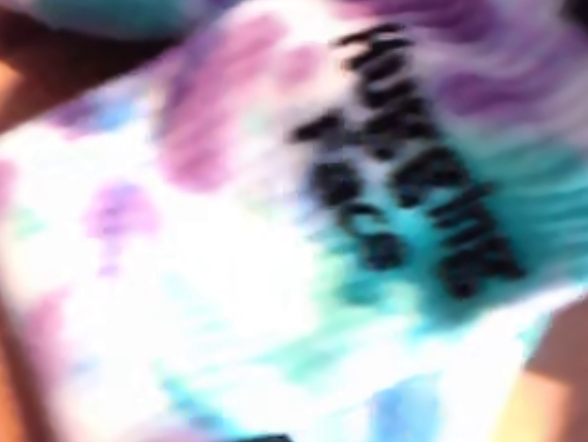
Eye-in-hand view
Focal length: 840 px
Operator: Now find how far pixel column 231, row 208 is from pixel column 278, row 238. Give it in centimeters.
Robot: Roughly 1.0 centimeters.
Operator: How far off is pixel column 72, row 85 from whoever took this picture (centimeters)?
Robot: Pixel column 72, row 85 sits about 18.6 centimeters away.
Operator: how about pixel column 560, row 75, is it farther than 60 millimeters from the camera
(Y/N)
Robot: Y
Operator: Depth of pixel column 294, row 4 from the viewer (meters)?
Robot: Its depth is about 0.154 meters.
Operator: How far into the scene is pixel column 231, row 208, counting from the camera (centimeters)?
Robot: Pixel column 231, row 208 sits about 14.7 centimeters away.
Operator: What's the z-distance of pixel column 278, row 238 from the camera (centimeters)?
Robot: Looks like 14.4 centimeters.
